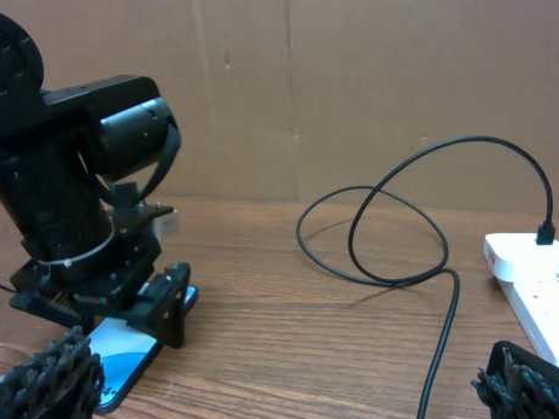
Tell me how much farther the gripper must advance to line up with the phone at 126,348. around 19.4 centimetres
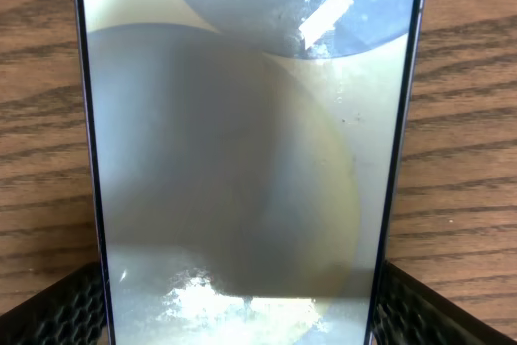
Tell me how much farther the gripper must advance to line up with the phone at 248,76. around 1.0 centimetres
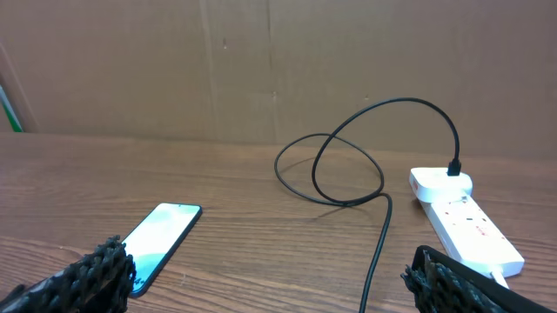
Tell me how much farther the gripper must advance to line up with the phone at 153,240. around 21.5 centimetres
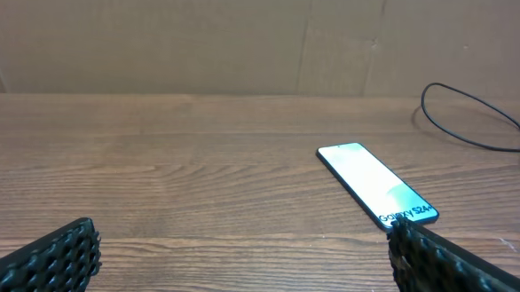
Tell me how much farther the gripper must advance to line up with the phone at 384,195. around 20.7 centimetres
